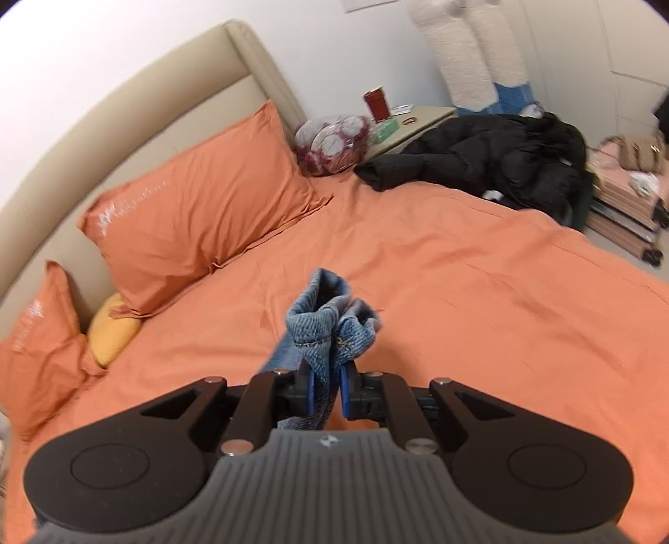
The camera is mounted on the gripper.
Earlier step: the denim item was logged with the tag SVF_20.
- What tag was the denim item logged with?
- SVF_20
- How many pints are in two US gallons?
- 16 pints
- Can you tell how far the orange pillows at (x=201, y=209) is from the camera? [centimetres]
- ~71 centimetres
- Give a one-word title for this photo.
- Bedroom
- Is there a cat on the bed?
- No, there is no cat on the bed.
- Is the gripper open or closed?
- Closed on some denim
